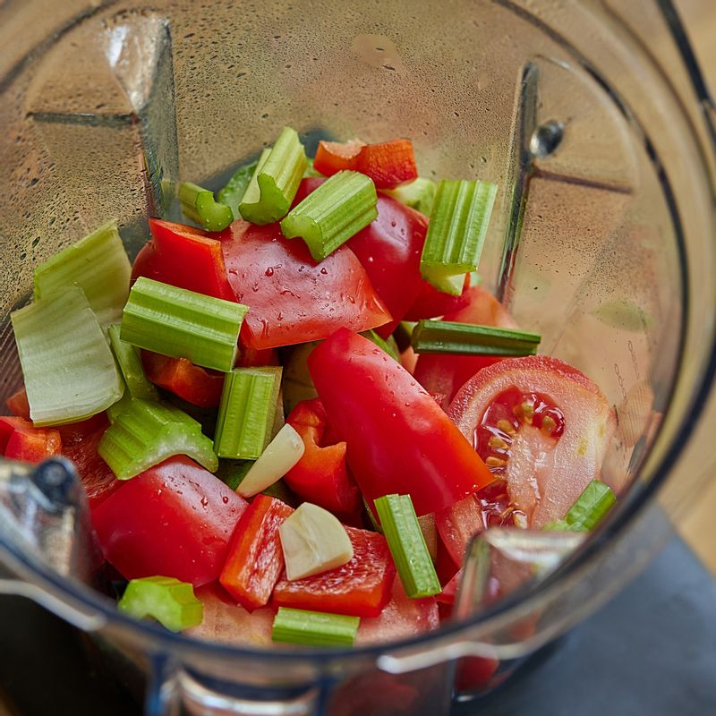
**Question:** Guess how far pixel (x=497, y=509) is from the lens. Tell me briefly.
**Answer:** Its depth is about 14.4 inches.

**Question:** Could you check if the green vegetable piece at (x=65, y=359) is closer to the camera than 7.8 inches? Yes or no?
**Answer:** no

**Question:** How far away does pixel (x=227, y=239) sit from the point where this was shot? Tell me briefly.
**Answer:** Roughly 14.9 inches from the viewpoint.

**Question:** How far off is the red bell pepper chunk at (x=392, y=427) from whoever took this picture? Tell me briefly.
**Answer:** 14.0 inches.

**Question:** How much distance separates the camera from the tomato slice at (x=536, y=430)? Tell me briefly.
**Answer:** I'd estimate 14.7 inches.

**Question:** Range to pixel (x=4, y=278)? Tell me briefly.
**Answer:** Maybe 15.0 inches.

**Question:** From the camera, how far is pixel (x=291, y=368)? Tell me briefly.
**Answer:** 15.1 inches or so.

